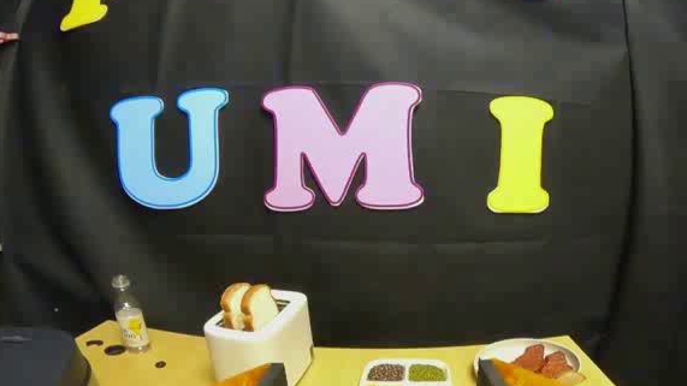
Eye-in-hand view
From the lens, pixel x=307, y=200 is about 845 millimeters away.
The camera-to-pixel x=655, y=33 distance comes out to 756 millimeters.
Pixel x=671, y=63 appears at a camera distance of 711 millimeters.
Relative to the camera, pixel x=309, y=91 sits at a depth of 832 millimeters.
